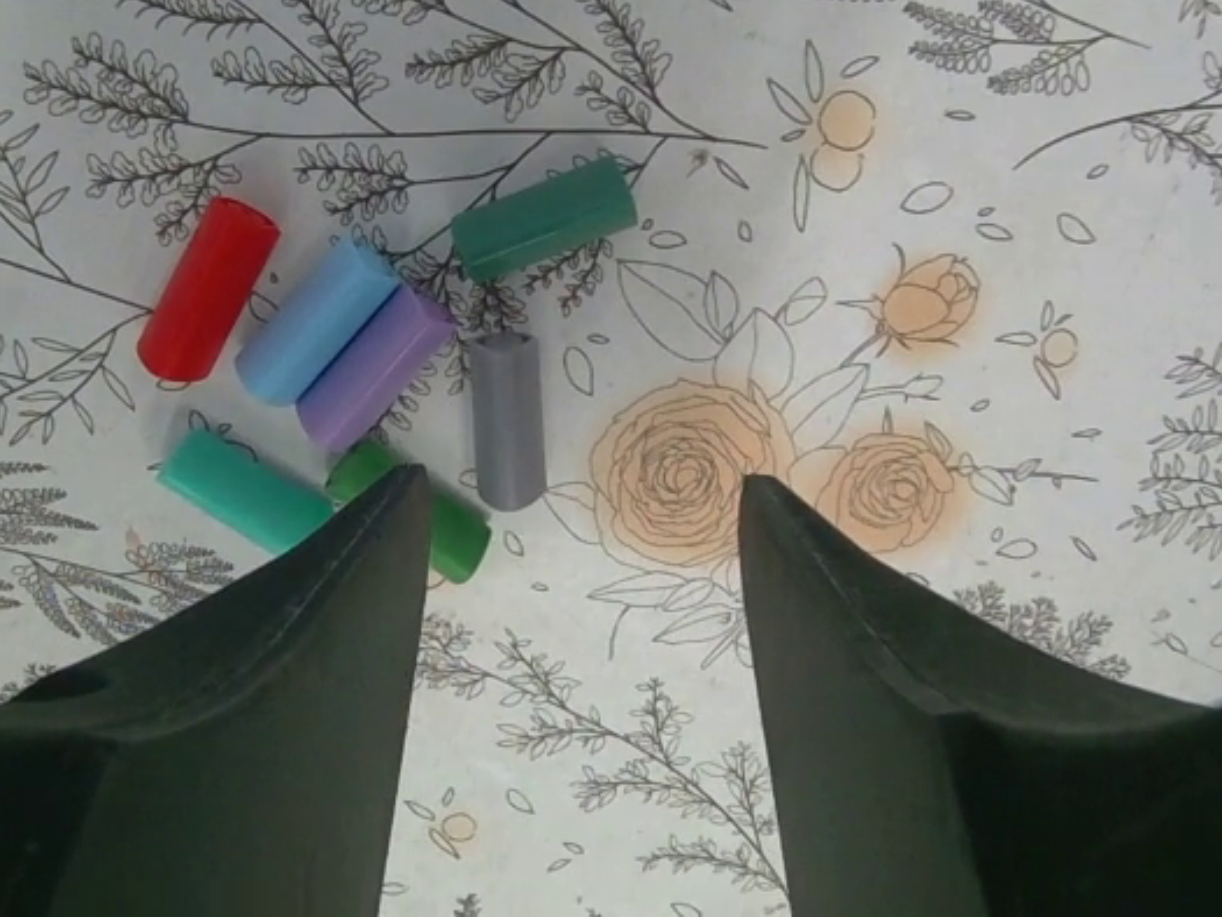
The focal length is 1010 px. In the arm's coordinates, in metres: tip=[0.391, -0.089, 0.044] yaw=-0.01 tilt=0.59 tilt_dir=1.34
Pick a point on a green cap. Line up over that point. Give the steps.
Green cap: at (576, 205)
Where the gripper would land: (563, 408)
Offset right in the picture ≈ 0.002 m
Offset up in the picture ≈ 0.039 m
Picture right, in the arm's axes = (cos(yaw), sin(yaw)) = (cos(-0.01), sin(-0.01)) = (1.000, -0.010)
Picture up, in the arm's axes = (-sin(yaw), cos(yaw)) = (0.010, 1.000)
Move = offset right × picture right + offset up × picture up = 0.002 × (1.000, -0.010) + 0.039 × (0.010, 1.000) = (0.002, 0.039) m
Goal = tip + move = (0.391, -0.089) + (0.002, 0.039) = (0.393, -0.050) m
Length of the move = √(0.002² + 0.039²) = 0.039 m
Lined up already (within 0.02 m)? 0.039 ≥ 0.02, so no
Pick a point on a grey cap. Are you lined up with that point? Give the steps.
Grey cap: at (508, 415)
Where the gripper would land: (563, 408)
Offset right in the picture ≈ -0.011 m
Offset up in the picture ≈ 0.003 m
Picture right, in the arm's axes = (cos(yaw), sin(yaw)) = (cos(-0.01), sin(-0.01)) = (1.000, -0.010)
Picture up, in the arm's axes = (-sin(yaw), cos(yaw)) = (0.010, 1.000)
Move = offset right × picture right + offset up × picture up = -0.011 × (1.000, -0.010) + 0.003 × (0.010, 1.000) = (-0.011, 0.003) m
Goal = tip + move = (0.391, -0.089) + (-0.011, 0.003) = (0.380, -0.086) m
Length of the move = √((-0.011)² + 0.003²) = 0.011 m
Lined up (within 0.02 m)? 0.011 < 0.02, so yes
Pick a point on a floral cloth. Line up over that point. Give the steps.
Floral cloth: at (1076, 84)
Where the gripper would land: (563, 408)
Offset right in the picture ≈ 0.092 m
Offset up in the picture ≈ 0.058 m
Picture right, in the arm's axes = (cos(yaw), sin(yaw)) = (cos(-0.01), sin(-0.01)) = (1.000, -0.010)
Picture up, in the arm's axes = (-sin(yaw), cos(yaw)) = (0.010, 1.000)
Move = offset right × picture right + offset up × picture up = 0.092 × (1.000, -0.010) + 0.058 × (0.010, 1.000) = (0.093, 0.057) m
Goal = tip + move = (0.391, -0.089) + (0.093, 0.057) = (0.484, -0.032) m
Length of the move = √(0.093² + 0.057²) = 0.109 m
Lined up already (within 0.02 m)? 0.109 ≥ 0.02, so no
